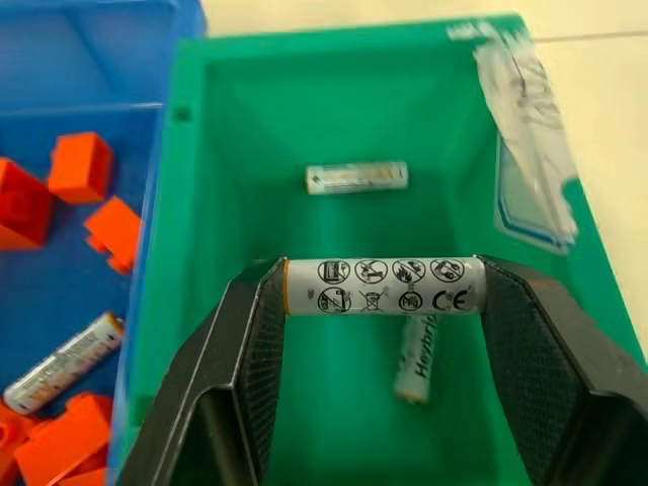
**How far into the scene is the green bin at pixel column 181, row 223, counting from the camera?**
About 4.7 inches.

**Tell me which of point column 345, row 264 and point column 81, row 199 sits nearer to the lens.**
Point column 345, row 264.

**Which is the closer of the two, point column 66, row 155 or point column 159, row 256?**
Point column 159, row 256.

**What is the distance between the camera and point column 134, row 219?**
About 7.8 inches.

**From the camera, how far is point column 402, row 193?**
About 8.2 inches.

**What is the distance between the camera and point column 317, row 286?**
About 3.8 inches.

